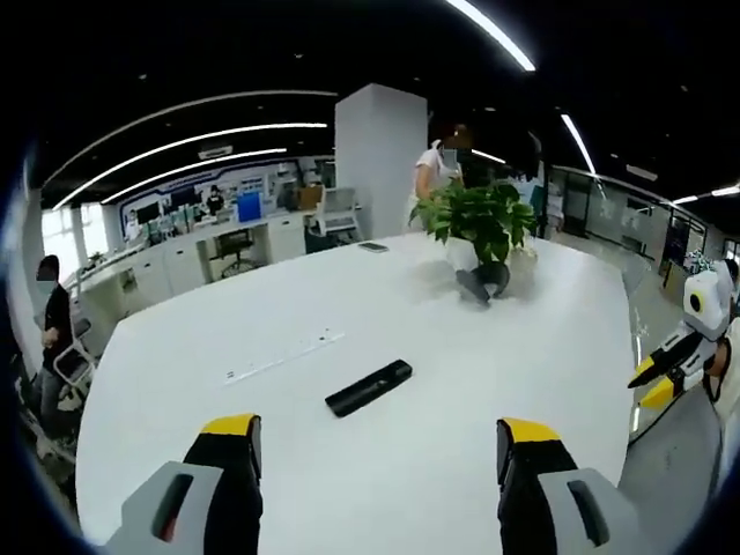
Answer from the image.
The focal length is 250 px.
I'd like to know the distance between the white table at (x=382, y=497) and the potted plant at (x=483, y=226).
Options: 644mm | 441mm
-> 644mm
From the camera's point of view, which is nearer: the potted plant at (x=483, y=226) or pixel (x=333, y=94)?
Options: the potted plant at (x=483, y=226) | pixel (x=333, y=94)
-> the potted plant at (x=483, y=226)
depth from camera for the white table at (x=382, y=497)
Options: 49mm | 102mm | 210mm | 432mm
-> 210mm
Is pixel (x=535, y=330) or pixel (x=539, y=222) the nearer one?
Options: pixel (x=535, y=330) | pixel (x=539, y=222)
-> pixel (x=535, y=330)
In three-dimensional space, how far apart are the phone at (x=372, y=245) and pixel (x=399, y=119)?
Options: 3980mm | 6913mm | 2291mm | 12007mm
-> 2291mm
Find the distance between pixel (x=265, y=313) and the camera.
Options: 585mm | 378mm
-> 585mm
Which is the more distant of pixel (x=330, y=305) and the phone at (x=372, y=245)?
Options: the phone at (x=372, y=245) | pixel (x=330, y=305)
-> the phone at (x=372, y=245)
